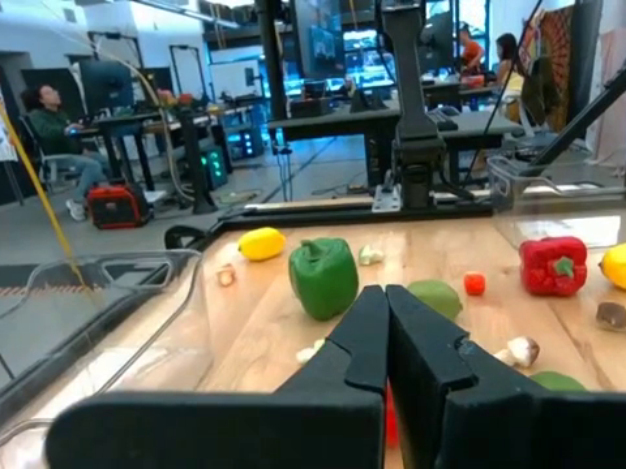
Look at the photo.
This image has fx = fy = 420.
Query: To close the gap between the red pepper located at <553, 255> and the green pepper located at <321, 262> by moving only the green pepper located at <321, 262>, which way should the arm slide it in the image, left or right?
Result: Right.
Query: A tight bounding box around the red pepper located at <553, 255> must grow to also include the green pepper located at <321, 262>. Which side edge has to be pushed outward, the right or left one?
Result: Left.
